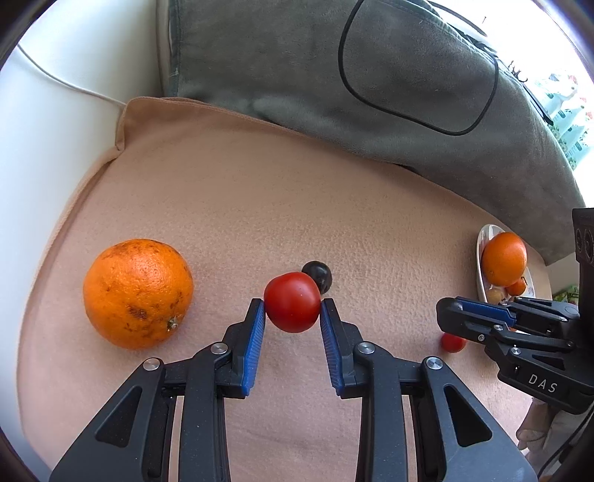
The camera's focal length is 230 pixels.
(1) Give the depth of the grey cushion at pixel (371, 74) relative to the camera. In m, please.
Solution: about 0.155 m
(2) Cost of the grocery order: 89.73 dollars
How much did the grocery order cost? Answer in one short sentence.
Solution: The grocery order cost 89.73 dollars.
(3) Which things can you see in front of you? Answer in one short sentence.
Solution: I can see oranges, red tomatoes, a small black round fruit, a plate with fruit, a grey cushion-like object with a dark cable on it, and another gripper arm.
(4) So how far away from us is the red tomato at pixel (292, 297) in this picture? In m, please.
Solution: about 0.112 m
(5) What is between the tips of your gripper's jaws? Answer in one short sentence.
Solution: A shiny red tomato is between the tips of my jaws.
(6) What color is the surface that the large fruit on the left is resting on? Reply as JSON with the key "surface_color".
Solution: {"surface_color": "light brown"}
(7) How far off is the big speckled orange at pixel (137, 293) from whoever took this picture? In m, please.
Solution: about 0.089 m
